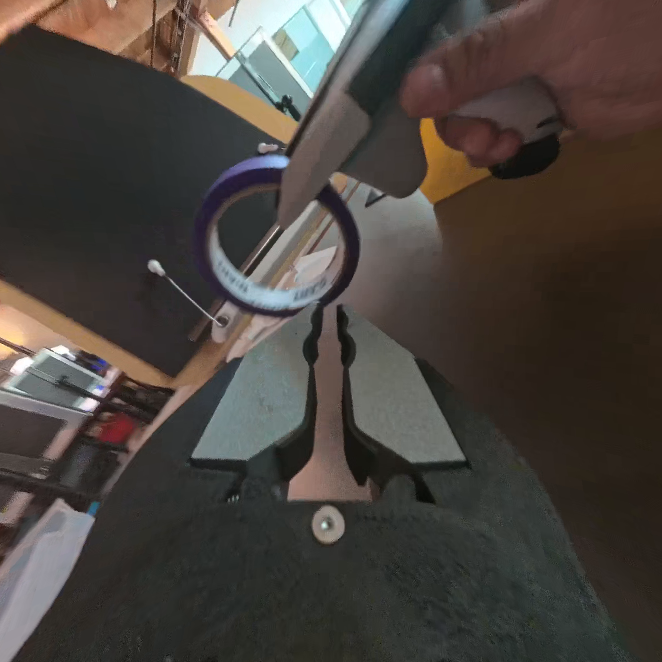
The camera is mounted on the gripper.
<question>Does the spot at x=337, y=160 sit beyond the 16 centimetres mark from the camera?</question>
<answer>no</answer>
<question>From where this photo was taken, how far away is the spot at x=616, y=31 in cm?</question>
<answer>roughly 9.6 centimetres</answer>
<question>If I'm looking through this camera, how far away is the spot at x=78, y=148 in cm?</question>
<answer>roughly 29.0 centimetres</answer>
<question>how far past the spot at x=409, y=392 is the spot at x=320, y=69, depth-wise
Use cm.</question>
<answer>roughly 487.2 centimetres</answer>
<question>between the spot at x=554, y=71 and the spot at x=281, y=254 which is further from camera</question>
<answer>the spot at x=281, y=254</answer>
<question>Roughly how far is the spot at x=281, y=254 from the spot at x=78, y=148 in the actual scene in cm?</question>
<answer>roughly 24.5 centimetres</answer>
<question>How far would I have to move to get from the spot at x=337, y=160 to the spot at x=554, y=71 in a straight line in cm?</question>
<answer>roughly 9.1 centimetres</answer>
